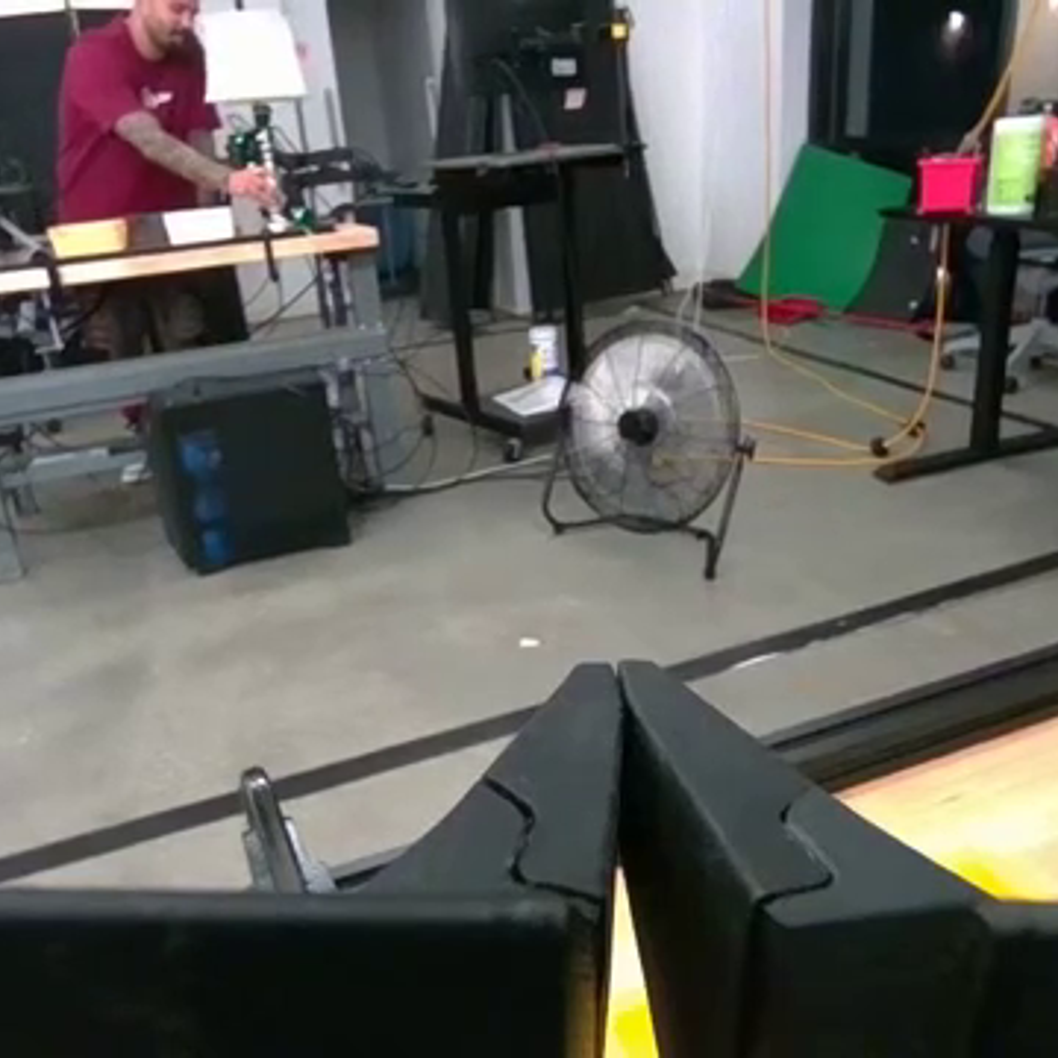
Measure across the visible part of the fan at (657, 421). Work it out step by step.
Physical size: about 51.2 cm
Edges: (627, 526), (686, 326)
Size in pixels = sqrt((686 - 627)^2 + (526 - 326)^2) = 209 px
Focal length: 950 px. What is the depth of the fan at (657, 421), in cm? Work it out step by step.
Depth = focal length * physical size / size in pixels = 950 * 51.2 / 209 = 232.7 cm
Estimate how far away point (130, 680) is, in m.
2.082
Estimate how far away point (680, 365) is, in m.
2.242
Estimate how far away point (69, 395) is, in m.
2.394
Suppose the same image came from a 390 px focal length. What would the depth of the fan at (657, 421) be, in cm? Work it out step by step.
Depth = focal length * physical size / size in pixels = 390 * 51.2 / 209 = 95.5 cm
